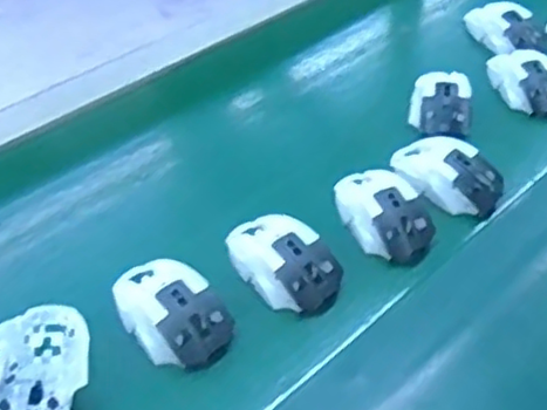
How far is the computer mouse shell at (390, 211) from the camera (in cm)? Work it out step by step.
Endpoints: (355, 173), (418, 262)
Actual span ≈ 10.1 cm
Span in pixels = sqrt((418 - 355)^2 + (262 - 173)^2) = 109 px
Focal length ≈ 770 px
Distance = focal length * actual span / span in pixels = 770 * 10.1 / 109 = 71.3 cm
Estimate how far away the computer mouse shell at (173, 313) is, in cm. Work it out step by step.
Endpoints: (136, 266), (207, 366)
Actual span ≈ 9.8 cm
Span in pixels = sqrt((207 - 136)^2 + (366 - 266)^2) = 123 px
Distance = focal length * actual span / span in pixels = 770 * 9.8 / 123 = 61.3 cm
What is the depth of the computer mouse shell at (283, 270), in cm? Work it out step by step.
Endpoints: (245, 222), (327, 307)
Actual span ≈ 10.1 cm
Span in pixels = sqrt((327 - 245)^2 + (307 - 222)^2) = 118 px
Distance = focal length * actual span / span in pixels = 770 * 10.1 / 118 = 65.9 cm
